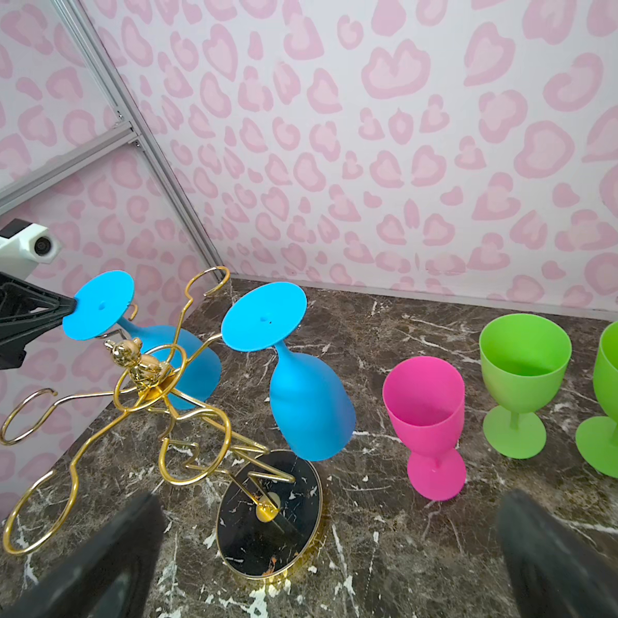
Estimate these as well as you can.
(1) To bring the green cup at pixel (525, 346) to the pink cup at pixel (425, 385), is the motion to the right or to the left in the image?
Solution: left
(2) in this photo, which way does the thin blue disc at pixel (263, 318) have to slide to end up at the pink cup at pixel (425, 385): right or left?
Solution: right
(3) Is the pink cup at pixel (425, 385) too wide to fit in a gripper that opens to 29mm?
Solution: yep
